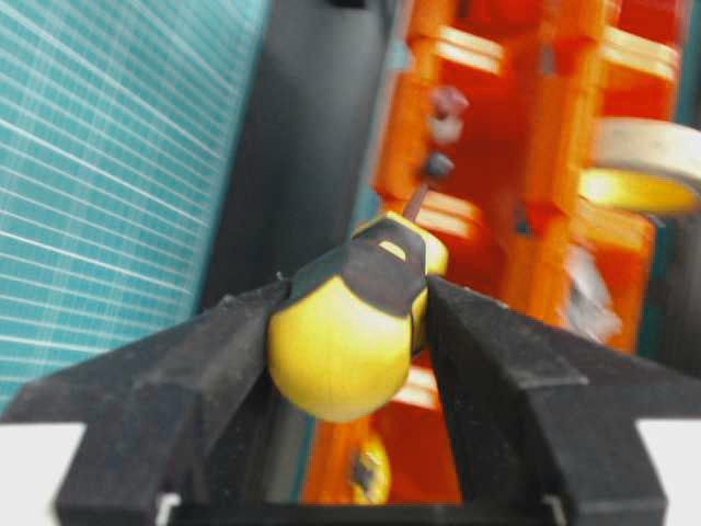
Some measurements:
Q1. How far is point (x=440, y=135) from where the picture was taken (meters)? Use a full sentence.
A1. In camera coordinates, point (x=440, y=135) has a depth of 0.417 m.

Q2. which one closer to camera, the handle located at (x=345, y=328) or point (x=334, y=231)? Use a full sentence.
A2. Comparing the handle located at (x=345, y=328) with point (x=334, y=231), the nearer to the camera is the handle located at (x=345, y=328).

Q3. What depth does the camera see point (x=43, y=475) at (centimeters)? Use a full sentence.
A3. Point (x=43, y=475) lies at roughly 7.9 cm from the camera.

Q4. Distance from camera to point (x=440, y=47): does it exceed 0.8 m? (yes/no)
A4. no

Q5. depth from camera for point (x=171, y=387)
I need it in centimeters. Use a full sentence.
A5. Measured from the camera, point (x=171, y=387) is 8.9 cm away.

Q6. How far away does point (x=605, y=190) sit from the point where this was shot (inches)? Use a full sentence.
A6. The camera sees point (x=605, y=190) at a depth of 16.1 in.

